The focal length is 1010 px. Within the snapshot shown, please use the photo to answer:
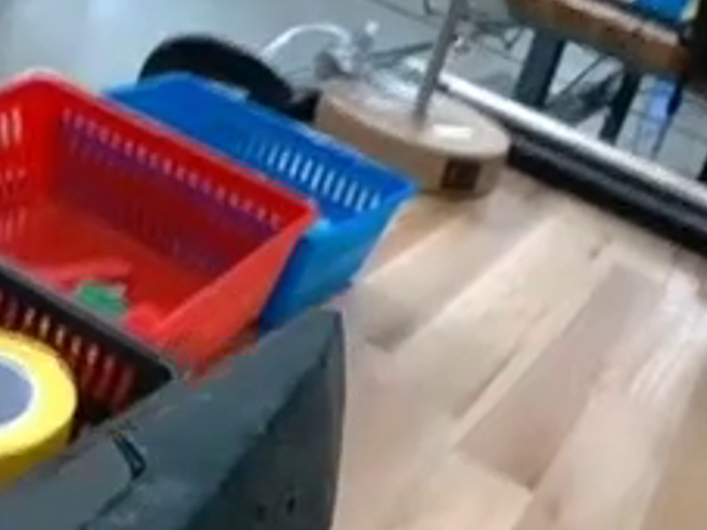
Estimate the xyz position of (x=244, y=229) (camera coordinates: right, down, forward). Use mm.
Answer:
(-45, -16, 439)

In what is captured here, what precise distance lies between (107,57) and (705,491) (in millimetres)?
3194

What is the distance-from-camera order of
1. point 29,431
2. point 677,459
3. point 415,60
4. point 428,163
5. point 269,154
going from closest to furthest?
point 29,431 < point 677,459 < point 269,154 < point 428,163 < point 415,60

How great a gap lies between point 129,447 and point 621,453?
0.41 m

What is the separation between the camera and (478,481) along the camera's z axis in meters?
0.41

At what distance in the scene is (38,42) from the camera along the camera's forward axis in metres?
3.36

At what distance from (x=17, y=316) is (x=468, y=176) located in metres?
0.39

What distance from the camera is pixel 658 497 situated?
17.03 inches

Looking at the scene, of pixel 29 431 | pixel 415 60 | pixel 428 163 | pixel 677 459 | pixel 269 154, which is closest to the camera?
pixel 29 431

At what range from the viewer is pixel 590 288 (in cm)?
61.3

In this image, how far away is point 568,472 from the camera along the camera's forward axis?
0.43 m

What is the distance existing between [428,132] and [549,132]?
20.1 cm

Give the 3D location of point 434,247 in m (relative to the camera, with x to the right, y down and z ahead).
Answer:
(0.049, -0.011, 0.601)

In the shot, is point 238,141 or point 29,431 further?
point 238,141

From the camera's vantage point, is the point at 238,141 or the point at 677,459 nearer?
the point at 677,459

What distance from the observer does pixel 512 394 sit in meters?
0.48

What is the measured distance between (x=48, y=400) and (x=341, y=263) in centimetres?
20.4

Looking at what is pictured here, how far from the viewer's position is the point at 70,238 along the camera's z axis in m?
0.47

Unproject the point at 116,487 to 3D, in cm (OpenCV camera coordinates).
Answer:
(-1.6, 1.5, 7.1)

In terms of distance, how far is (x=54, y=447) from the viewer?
0.29 metres

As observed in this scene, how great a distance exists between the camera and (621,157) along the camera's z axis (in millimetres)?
856

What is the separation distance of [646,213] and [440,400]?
0.36 m

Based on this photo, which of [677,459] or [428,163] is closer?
[677,459]
